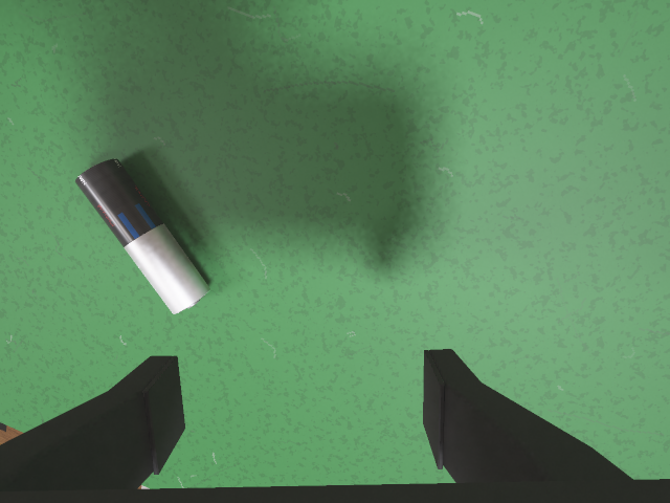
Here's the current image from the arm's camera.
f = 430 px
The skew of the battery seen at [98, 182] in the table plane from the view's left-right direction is 58°.
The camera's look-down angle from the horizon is 68°.
